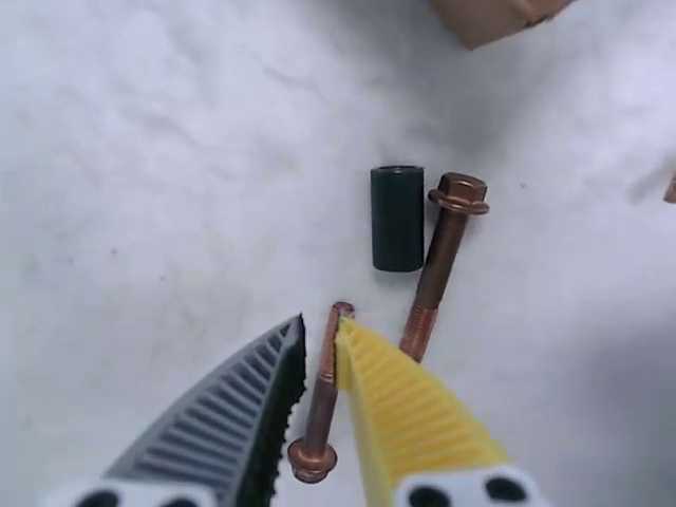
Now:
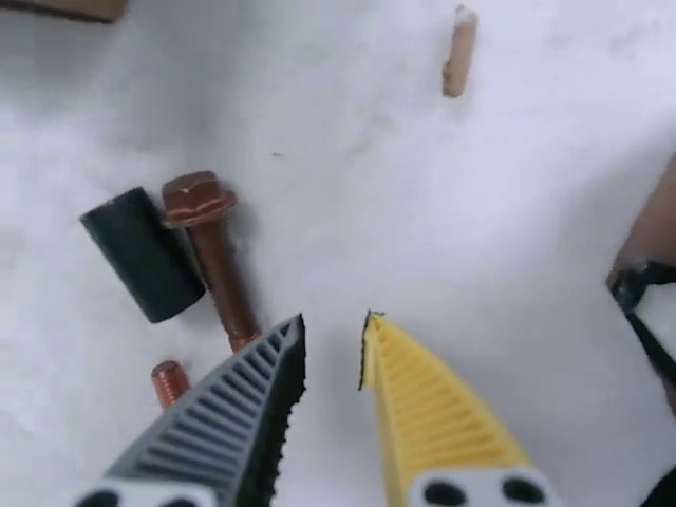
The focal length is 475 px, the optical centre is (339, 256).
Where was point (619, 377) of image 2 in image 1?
[669, 441]
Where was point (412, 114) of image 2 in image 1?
[630, 199]
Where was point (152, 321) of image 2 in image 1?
[375, 267]
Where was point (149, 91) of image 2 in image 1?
[459, 103]
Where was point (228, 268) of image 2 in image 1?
[451, 253]
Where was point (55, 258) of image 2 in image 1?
[314, 191]
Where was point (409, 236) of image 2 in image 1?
[583, 282]
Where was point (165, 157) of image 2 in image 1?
[442, 154]
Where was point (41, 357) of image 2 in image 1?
[254, 261]
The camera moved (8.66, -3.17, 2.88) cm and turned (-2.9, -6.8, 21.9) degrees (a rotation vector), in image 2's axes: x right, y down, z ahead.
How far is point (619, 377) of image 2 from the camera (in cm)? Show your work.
Same point in image 1: (669, 441)
Lens distortion: small
With the camera's turn undone = (669, 441) rotated by (2.9, 6.8, -21.9) degrees = (802, 273)
Disparity in x = 802 - 619 = 183 px
Pixels from centre = 802 - 339 = 463 px
Depth = (focal length * move right - pixels from centre * move ahead) / disparity = (475 * 8.66 - 463 * 2.88) / 183 = (4113.5 - 1333.44) / 183 = 2780.06 / 183 = 15.2 cm
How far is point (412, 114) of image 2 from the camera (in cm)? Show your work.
Same point in image 1: (630, 199)
Lens distortion: small
With the camera's turn undone = (630, 199) rotated by (2.9, 6.8, -21.9) degrees = (665, 43)
Disparity in x = 665 - 412 = 253 px
Pixels from centre = 665 - 339 = 326 px
Depth = (focal length * move right - pixels from centre * move ahead) / disparity = (475 * 8.66 - 326 * 2.88) / 253 = (4113.5 - 938.88) / 253 = 3174.62 / 253 = 12.5 cm
